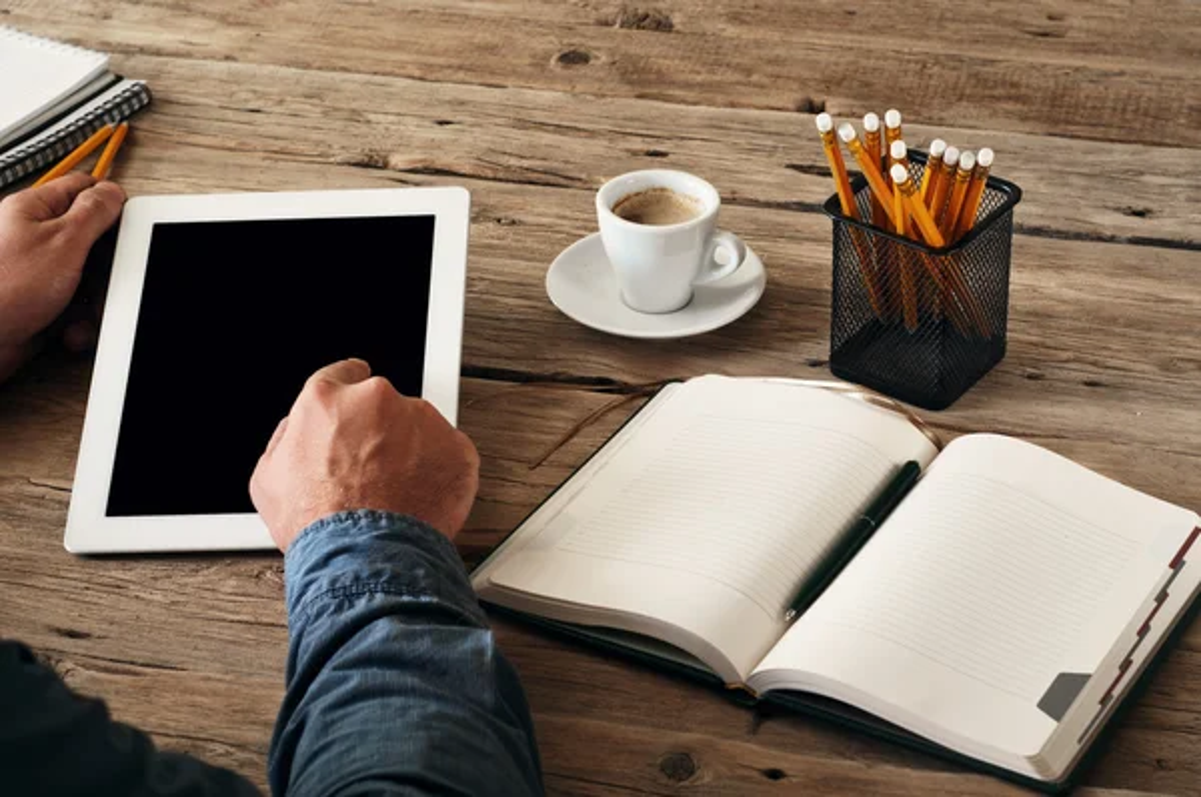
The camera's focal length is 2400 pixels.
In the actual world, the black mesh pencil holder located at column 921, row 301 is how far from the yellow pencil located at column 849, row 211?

Roughly 0.06 metres.

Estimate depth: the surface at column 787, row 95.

Roughly 1.55 metres.

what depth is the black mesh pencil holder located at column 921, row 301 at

Roughly 1.25 metres.

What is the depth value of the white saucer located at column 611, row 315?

Roughly 1.34 metres.

